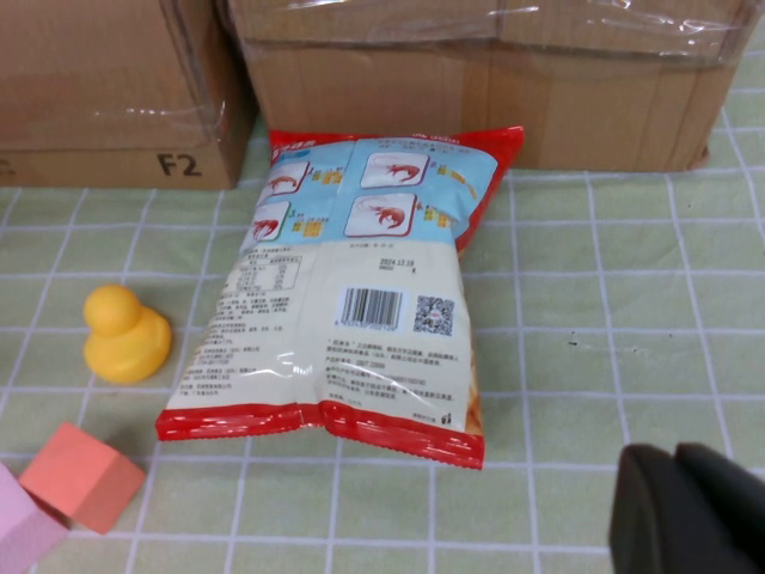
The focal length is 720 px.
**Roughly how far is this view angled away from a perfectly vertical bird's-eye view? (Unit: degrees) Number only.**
37

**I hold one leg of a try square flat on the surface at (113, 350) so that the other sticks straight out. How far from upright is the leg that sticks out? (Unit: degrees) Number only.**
30

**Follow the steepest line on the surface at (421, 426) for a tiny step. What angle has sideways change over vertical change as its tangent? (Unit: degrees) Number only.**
43

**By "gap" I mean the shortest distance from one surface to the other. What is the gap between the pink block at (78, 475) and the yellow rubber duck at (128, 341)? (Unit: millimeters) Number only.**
44

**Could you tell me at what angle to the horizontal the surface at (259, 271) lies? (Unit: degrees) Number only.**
19

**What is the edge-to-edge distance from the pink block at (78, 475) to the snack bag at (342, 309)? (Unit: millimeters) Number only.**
17

